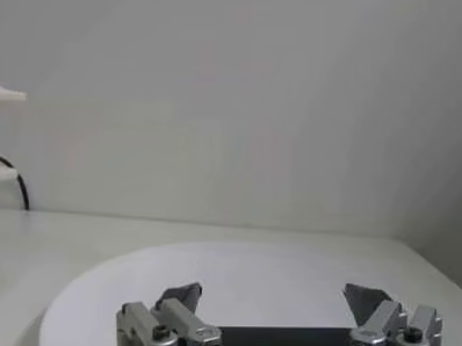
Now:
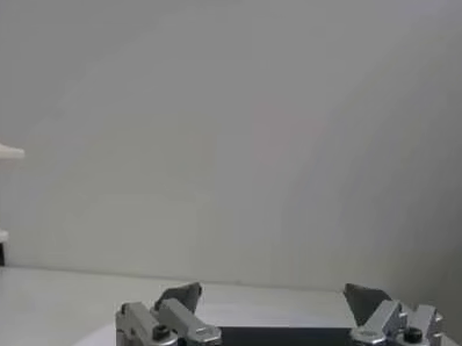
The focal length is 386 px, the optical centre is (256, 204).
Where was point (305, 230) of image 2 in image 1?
[311, 174]
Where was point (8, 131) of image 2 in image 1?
[21, 81]
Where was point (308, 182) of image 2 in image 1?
[313, 126]
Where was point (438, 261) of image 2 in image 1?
[445, 205]
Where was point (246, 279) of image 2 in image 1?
[254, 221]
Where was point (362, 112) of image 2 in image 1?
[370, 52]
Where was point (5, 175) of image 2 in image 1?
[21, 124]
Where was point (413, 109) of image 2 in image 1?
[425, 48]
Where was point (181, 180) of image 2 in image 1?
[188, 126]
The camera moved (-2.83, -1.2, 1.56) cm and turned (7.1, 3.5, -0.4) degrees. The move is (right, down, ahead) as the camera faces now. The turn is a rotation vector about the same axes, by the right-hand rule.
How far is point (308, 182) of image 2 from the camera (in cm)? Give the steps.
In image 1: (313, 126)
Lens distortion: small
Corrected for the turn = (313, 126) rotated by (-7.1, -3.5, 0.4) degrees = (289, 176)
Disparity in x = 289 - 308 = -19 px
Pixels from centre = 289 - 256 = 33 px
Depth = (focal length * move right - pixels from centre * move ahead) / disparity = (386 * (-2.83) - 33 * 1.56) / (-19) = (-1092.38 - 51.48) / (-19) = -1143.86 / (-19) = 60.2 cm
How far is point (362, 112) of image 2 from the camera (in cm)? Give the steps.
In image 1: (370, 52)
Lens distortion: small
Corrected for the turn = (370, 52) rotated by (-7.1, -3.5, 0.4) degrees = (342, 107)
Disparity in x = 342 - 362 = -20 px
Pixels from centre = 342 - 256 = 86 px
Depth = (focal length * move right - pixels from centre * move ahead) / disparity = (386 * (-2.83) - 86 * 1.56) / (-20) = (-1092.38 - 134.16) / (-20) = -1226.54 / (-20) = 61.3 cm
